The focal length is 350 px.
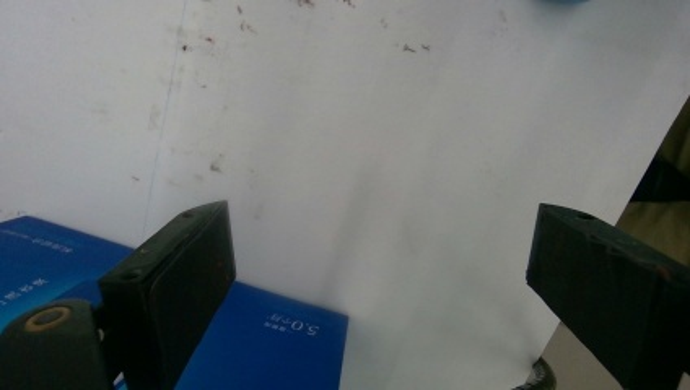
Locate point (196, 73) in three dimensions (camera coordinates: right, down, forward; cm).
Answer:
(-9.4, -7.6, 22.0)

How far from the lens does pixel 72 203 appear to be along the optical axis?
249 mm

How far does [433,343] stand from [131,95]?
0.876 feet

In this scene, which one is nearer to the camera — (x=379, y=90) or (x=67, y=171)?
(x=379, y=90)

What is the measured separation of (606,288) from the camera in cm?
6.8

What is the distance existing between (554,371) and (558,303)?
23.0 centimetres

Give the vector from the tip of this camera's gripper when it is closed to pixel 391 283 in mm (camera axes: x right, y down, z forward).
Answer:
(22, 53, 131)

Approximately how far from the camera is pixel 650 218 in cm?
33.6

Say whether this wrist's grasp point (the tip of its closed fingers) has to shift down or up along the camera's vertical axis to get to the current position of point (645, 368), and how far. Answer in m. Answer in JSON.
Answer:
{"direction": "down", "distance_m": 0.023}

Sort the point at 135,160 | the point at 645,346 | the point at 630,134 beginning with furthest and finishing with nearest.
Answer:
the point at 135,160 > the point at 630,134 > the point at 645,346

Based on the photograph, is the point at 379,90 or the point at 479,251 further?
the point at 479,251

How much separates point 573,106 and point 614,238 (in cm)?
17.2

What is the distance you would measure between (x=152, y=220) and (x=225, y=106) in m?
0.10

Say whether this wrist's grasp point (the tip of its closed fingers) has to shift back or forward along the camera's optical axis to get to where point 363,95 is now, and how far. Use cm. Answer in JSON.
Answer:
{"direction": "forward", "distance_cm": 10.2}

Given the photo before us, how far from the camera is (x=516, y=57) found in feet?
0.67

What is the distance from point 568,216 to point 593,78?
6.73 inches

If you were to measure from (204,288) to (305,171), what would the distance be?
0.504 feet

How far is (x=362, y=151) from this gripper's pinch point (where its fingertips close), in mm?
116

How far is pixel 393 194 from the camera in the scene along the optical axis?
0.751 ft

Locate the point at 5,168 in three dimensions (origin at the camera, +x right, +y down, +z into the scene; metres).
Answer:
(-0.238, -0.019, 0.247)

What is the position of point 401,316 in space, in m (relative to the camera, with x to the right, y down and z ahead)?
(0.039, 0.085, 0.250)

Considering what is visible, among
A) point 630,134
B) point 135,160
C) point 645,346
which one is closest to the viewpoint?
point 645,346

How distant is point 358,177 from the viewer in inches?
8.98

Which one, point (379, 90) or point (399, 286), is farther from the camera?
point (399, 286)

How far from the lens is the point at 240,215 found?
0.789ft

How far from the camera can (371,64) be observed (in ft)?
0.69

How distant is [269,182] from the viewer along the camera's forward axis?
0.23 m
